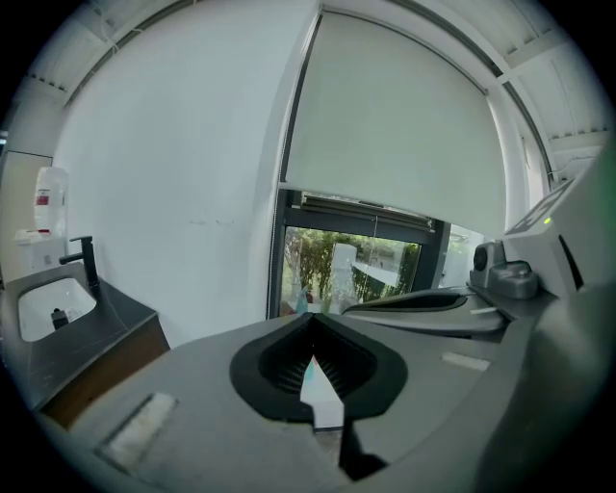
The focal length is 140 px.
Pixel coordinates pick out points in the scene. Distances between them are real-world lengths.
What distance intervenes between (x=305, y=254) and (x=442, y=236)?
0.677 meters

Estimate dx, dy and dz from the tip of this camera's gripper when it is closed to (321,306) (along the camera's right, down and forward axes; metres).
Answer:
(0.061, 0.289, 0.650)

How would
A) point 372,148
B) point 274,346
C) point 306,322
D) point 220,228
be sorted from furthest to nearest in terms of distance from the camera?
point 372,148 → point 220,228 → point 306,322 → point 274,346

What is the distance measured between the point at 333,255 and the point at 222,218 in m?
0.547

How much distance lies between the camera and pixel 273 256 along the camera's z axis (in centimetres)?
53.4

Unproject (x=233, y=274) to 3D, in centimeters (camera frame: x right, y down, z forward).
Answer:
(-16.3, 6.6, 28.8)

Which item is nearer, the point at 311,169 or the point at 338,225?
the point at 311,169

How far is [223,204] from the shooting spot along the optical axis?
264 millimetres

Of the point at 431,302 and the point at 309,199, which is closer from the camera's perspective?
the point at 431,302

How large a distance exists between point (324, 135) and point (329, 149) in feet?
0.186

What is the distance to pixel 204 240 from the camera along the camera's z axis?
27.2 cm

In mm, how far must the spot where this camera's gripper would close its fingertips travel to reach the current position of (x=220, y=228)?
263

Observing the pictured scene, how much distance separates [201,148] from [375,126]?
557 mm

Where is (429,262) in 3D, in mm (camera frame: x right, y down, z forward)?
(614, 92, 615)

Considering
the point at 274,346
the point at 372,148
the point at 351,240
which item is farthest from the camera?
the point at 351,240

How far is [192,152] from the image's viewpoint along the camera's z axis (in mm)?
241

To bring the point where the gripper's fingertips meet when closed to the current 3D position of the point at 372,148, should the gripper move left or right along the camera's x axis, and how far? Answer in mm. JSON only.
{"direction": "right", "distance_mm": 214}

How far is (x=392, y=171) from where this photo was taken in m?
0.445

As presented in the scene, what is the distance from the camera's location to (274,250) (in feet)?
1.736

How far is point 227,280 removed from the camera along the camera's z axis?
0.289m

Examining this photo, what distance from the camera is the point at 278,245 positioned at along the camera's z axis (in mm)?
531

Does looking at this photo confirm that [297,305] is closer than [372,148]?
No

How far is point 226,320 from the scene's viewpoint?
0.303m

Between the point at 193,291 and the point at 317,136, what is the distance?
577 mm

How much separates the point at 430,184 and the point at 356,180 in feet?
1.094

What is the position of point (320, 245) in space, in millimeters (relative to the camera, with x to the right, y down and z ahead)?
(51, 3, 702)

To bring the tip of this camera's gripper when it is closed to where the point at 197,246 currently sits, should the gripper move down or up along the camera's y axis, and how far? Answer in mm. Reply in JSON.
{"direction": "up", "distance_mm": 50}
